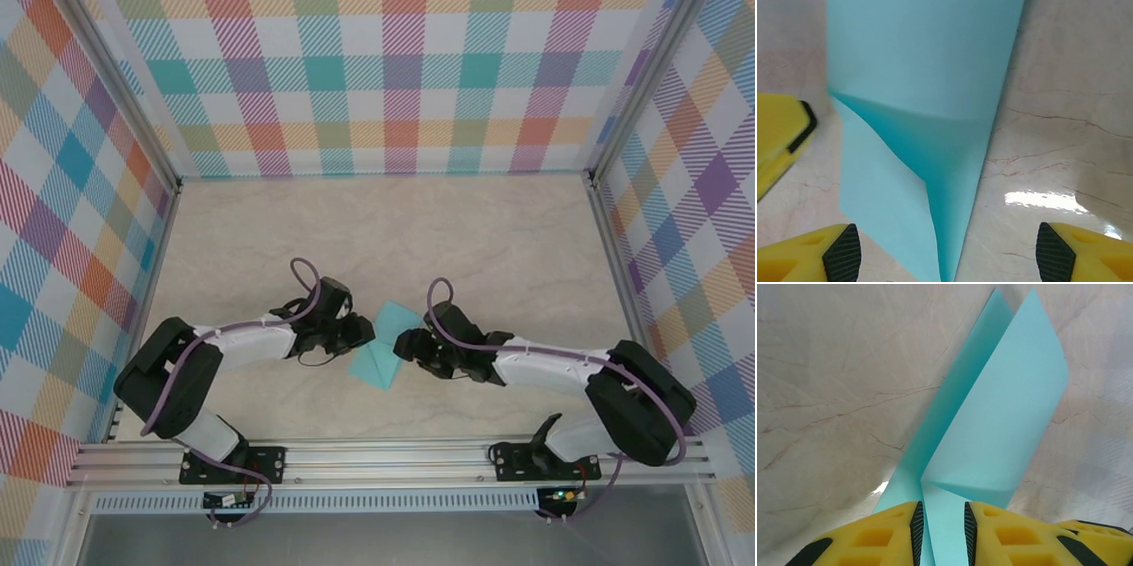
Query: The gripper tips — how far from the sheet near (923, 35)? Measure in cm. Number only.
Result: 8.1
